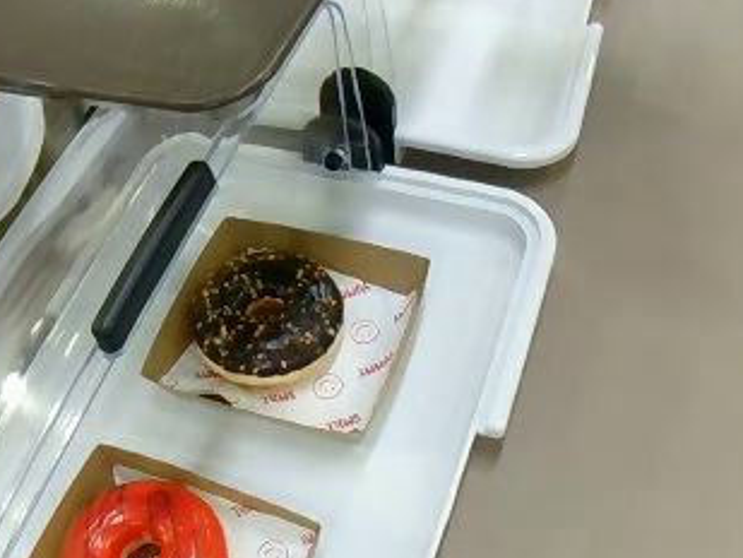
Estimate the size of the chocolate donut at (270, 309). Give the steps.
Actual size ≈ 9.1 cm
Opposite edges: (193, 317), (342, 317)
Size in pixels = 342 - 193 = 149 px
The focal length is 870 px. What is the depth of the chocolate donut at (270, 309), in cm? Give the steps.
Depth = focal length × actual size / size in pixels = 870 × 9.1 / 149 = 53.1 cm
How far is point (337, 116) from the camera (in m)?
0.556
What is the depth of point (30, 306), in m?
0.343
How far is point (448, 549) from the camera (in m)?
0.468
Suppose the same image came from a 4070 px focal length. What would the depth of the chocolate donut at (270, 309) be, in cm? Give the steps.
Depth = focal length × actual size / size in pixels = 4070 × 9.1 / 149 = 248.6 cm
